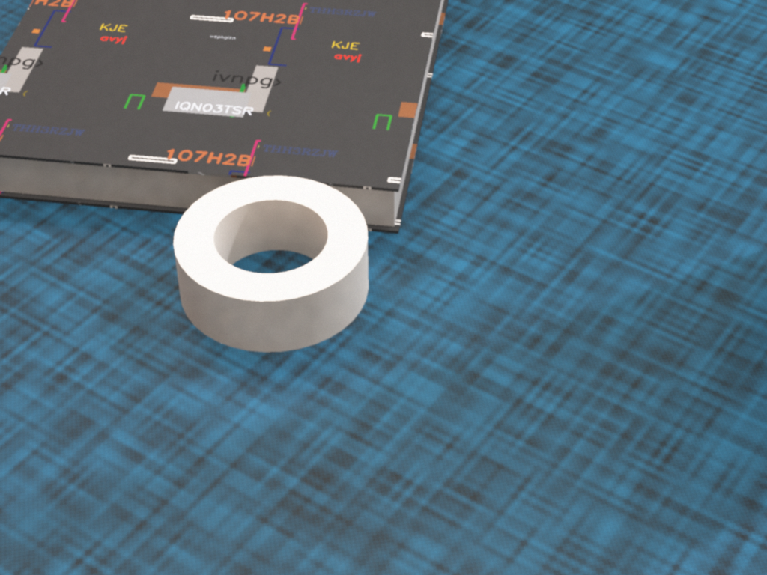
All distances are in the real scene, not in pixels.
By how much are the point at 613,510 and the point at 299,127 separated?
160 mm

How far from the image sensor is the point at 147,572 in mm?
368

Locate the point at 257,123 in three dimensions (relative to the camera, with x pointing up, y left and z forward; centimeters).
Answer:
(5.0, 3.9, 47.3)

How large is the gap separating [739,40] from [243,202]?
0.20m

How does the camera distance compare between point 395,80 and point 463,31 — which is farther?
point 463,31

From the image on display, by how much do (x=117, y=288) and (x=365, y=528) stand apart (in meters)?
0.11

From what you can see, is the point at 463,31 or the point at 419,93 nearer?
the point at 419,93

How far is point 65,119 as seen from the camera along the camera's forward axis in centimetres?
47.5

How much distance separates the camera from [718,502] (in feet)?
1.26

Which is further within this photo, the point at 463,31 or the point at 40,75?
the point at 463,31

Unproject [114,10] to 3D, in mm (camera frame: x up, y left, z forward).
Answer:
(94, 91, 521)

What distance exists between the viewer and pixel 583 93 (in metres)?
0.51

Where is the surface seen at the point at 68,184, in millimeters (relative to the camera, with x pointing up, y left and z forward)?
(31, 96, 468)

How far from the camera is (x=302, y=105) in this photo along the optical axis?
48.0cm

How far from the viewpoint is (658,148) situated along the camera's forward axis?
49.0cm

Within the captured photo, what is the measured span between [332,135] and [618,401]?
12.4 centimetres

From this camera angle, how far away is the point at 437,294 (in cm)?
44.0

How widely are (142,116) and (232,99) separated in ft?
0.09

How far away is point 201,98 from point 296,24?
5.1cm

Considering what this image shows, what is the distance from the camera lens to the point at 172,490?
386 mm

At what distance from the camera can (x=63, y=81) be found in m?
0.49
